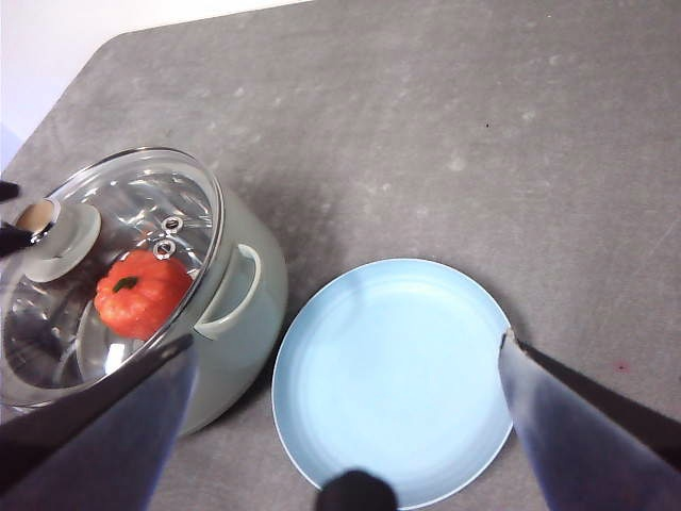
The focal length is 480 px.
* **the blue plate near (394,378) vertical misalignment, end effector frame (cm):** down 17
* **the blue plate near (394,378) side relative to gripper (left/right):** right
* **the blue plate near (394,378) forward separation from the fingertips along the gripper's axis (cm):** 21
